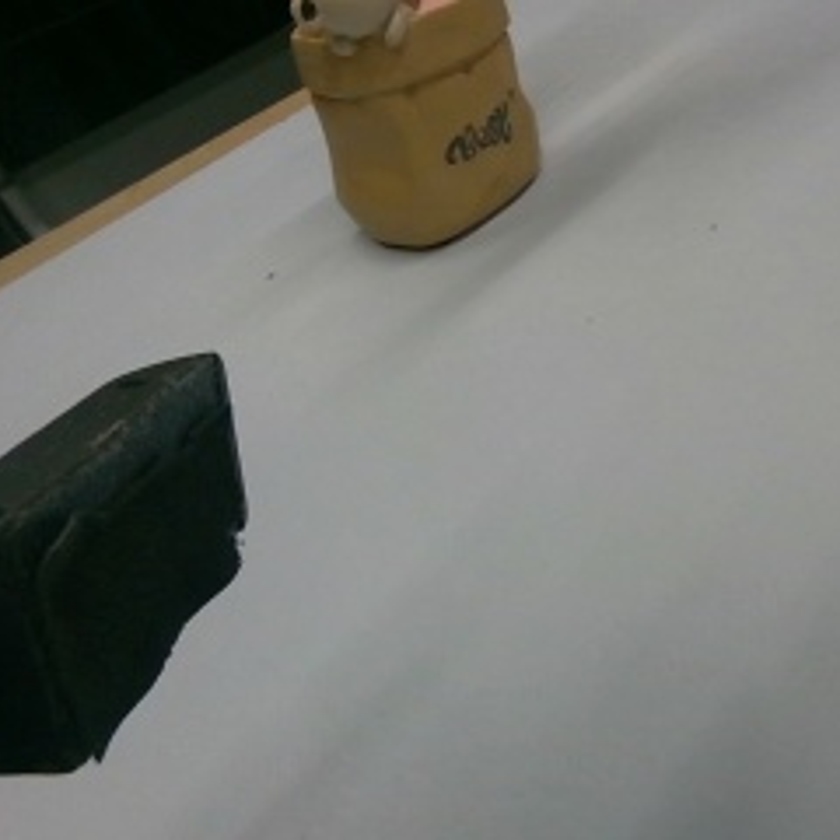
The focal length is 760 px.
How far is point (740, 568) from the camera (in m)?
0.164
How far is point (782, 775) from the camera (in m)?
0.133
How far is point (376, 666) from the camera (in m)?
0.168
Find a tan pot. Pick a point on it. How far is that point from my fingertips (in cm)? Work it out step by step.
Where the fingertips would meet: pixel (607, 463), depth: about 11.2 cm
Tan pot: pixel (421, 106), depth: about 25.8 cm
Forward = object depth - fingertip depth = 25.8 - 11.2 = 14.6 cm
Right of the fingertips: about -4.9 cm
Down from the fingertips: about -11.3 cm
Total distance = sqrt(forward^2 + right^2 + down^2) = sqrt(14.6^2 + (-4.9)^2 + (-11.3)^2) = 19.1 cm
